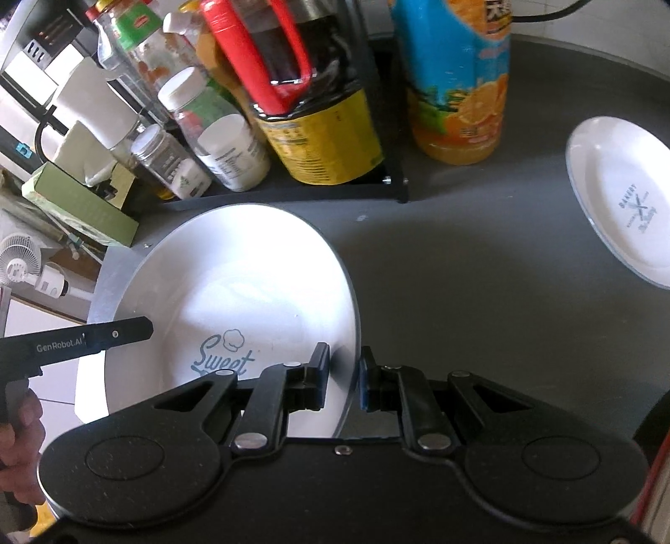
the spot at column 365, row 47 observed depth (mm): 127
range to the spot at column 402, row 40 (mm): 162
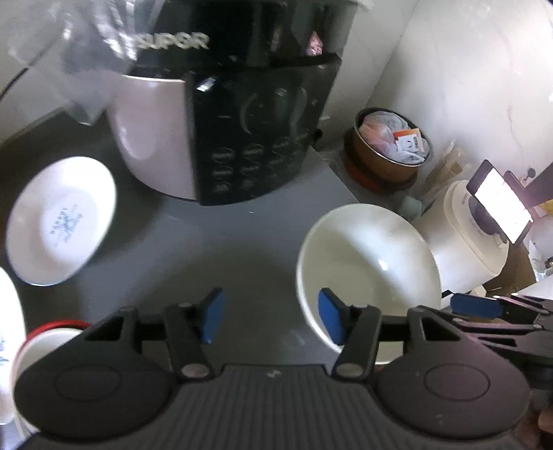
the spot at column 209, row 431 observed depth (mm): 38
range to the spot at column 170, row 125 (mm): 187
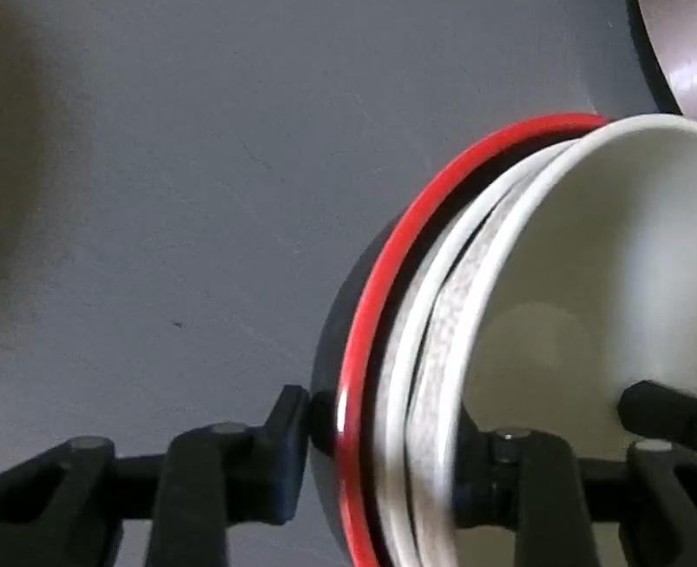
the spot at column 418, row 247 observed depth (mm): 128
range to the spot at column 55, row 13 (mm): 241
